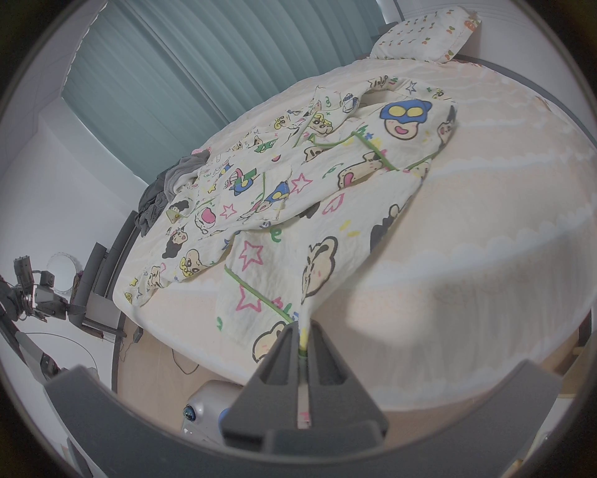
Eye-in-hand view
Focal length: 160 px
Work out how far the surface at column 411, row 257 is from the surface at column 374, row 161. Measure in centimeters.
Around 8.4 cm.

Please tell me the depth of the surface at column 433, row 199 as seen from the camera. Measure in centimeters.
That's 9.4 cm.

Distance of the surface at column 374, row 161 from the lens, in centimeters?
Approximately 12.1 cm.

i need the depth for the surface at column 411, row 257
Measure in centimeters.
8.6 cm or so.

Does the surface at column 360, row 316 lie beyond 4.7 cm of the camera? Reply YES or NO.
YES

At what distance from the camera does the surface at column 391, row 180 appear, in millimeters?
Close to 104 mm.

